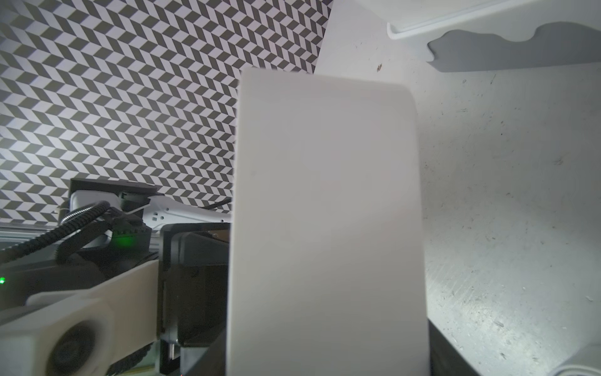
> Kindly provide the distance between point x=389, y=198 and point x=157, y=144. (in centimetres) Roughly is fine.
About 68 centimetres, straight-line.
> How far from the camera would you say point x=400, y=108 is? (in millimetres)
About 69 millimetres from the camera.
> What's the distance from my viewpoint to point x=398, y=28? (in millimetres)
The camera is 193 millimetres from point x=398, y=28.
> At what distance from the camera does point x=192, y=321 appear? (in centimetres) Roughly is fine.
The camera is 15 centimetres from point x=192, y=321.
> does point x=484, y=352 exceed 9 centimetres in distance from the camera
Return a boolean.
True
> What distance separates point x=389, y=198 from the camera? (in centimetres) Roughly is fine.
Its depth is about 7 centimetres.
